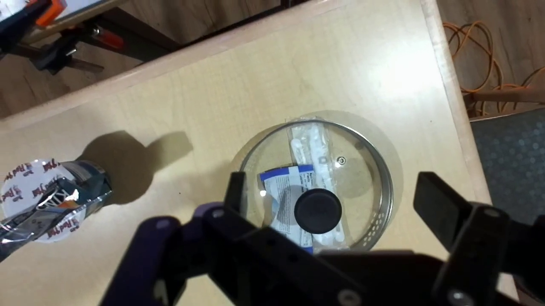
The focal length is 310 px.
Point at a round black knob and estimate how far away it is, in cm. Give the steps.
Position in the image: (318, 208)
Opposite edges: (294, 211), (341, 211)
Apparent size = 341 - 294 = 47 px
Real size ≈ 5.4 cm
Depth = focal length * real size / apparent size = 310 * 5.4 / 47 = 35.6 cm
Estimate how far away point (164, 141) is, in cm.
42.9
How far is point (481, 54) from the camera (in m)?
1.189
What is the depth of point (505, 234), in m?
0.101
